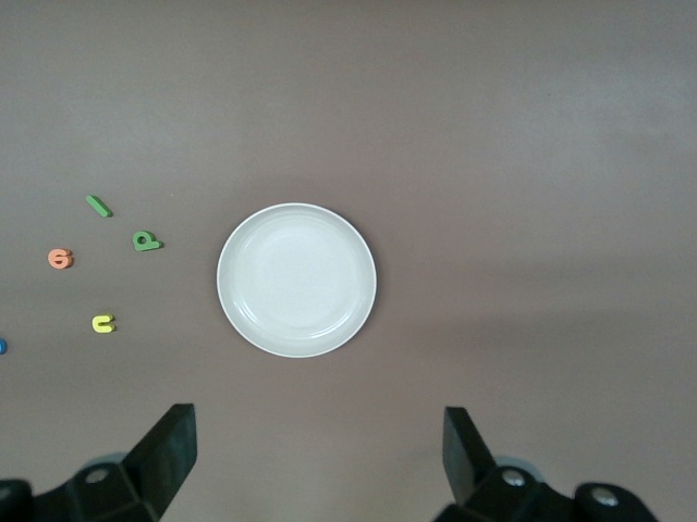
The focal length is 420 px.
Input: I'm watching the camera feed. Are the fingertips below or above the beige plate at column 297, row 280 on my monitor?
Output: Below.
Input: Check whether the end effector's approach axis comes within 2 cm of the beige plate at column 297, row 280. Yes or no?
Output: No.
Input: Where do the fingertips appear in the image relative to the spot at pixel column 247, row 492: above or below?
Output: Above.
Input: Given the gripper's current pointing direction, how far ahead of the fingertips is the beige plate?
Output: Approximately 38.4 cm.
